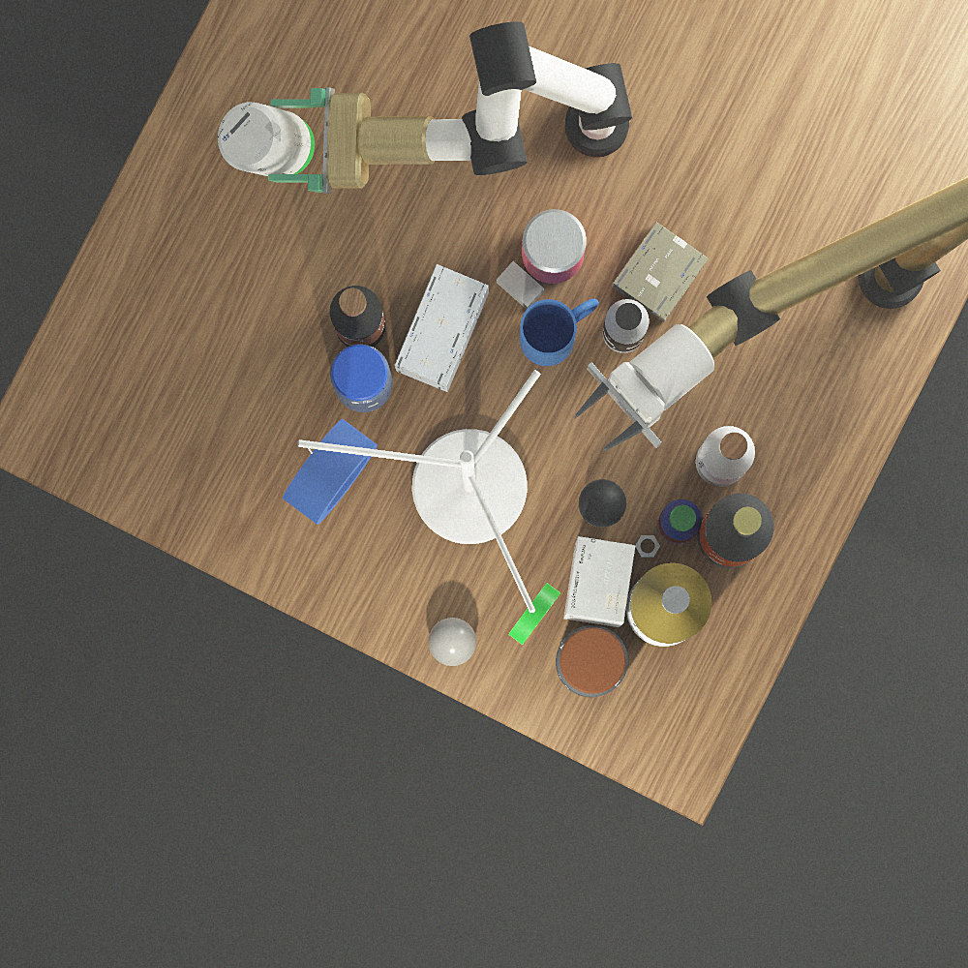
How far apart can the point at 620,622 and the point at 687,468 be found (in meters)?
0.253

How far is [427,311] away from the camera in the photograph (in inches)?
159.60

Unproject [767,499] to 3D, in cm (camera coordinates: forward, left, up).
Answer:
(411.2, -33.5, -1.8)

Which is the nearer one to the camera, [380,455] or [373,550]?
[380,455]

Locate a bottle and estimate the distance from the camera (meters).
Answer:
[736,530], 3.837 meters

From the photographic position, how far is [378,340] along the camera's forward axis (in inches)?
161.49

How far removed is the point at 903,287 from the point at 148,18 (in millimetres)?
1492

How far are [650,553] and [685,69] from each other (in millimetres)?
581

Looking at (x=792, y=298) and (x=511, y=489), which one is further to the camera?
(x=511, y=489)

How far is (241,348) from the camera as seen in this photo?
162.46 inches

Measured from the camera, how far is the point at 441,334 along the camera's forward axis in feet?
13.293

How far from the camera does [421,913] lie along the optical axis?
4914 millimetres

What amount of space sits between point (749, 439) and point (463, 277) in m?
0.389

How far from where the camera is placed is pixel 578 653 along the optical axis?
3998mm

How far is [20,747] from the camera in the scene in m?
4.932

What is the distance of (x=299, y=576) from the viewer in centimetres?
410.7

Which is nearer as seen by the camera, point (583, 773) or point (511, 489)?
point (511, 489)

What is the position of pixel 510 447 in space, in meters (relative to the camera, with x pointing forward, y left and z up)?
(4.105, -0.031, 0.043)
